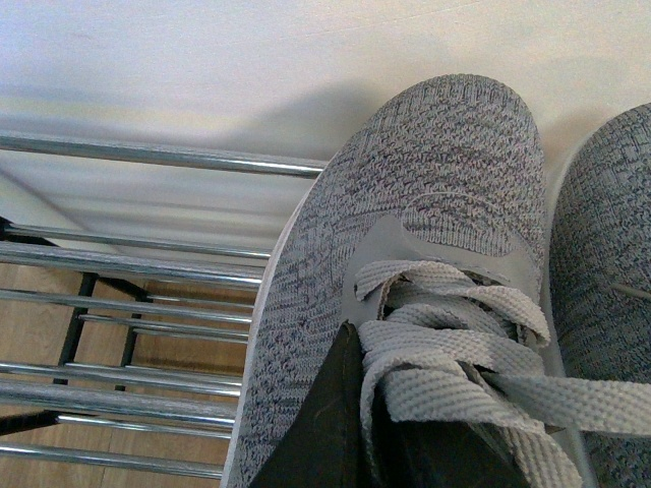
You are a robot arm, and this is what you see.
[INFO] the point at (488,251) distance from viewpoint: 10.6 cm
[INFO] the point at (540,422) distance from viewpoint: 6.4 cm
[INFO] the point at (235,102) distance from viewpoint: 21.5 cm
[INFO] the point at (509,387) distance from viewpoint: 6.7 cm
